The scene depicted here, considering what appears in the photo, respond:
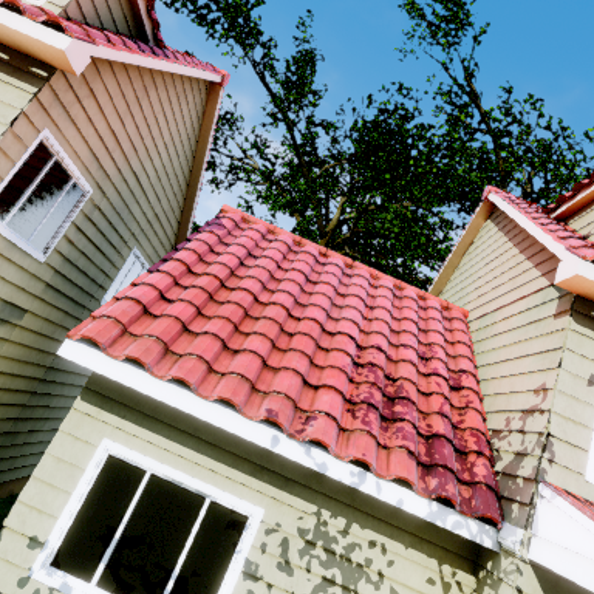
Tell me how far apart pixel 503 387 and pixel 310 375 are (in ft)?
9.00

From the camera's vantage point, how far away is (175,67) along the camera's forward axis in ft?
27.5

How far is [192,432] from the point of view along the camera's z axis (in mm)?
6218

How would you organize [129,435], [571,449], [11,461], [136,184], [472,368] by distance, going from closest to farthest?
1. [571,449]
2. [129,435]
3. [472,368]
4. [136,184]
5. [11,461]

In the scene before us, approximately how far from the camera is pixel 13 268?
24.7 ft

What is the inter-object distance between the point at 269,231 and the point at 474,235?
4.91 m

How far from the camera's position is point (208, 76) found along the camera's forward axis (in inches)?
389

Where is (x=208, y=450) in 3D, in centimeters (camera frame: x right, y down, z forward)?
(-100, 172, 620)

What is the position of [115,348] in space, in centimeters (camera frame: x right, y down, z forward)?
(-202, 53, 592)

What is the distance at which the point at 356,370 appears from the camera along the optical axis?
7117 millimetres

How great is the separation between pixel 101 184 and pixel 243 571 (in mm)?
6212

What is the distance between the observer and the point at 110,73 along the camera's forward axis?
7212 mm

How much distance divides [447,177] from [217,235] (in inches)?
435

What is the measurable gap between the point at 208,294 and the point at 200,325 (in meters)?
0.66

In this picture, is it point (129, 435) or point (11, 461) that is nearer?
point (129, 435)

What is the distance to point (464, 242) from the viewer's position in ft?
37.4

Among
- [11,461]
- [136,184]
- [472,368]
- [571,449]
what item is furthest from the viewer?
[11,461]

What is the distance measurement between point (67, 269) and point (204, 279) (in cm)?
304

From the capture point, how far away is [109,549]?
5965mm

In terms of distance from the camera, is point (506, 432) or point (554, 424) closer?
point (554, 424)

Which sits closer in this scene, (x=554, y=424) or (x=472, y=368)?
(x=554, y=424)

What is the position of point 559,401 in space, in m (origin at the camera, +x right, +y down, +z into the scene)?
(2.98, 1.16, 5.64)

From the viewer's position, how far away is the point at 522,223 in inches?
306
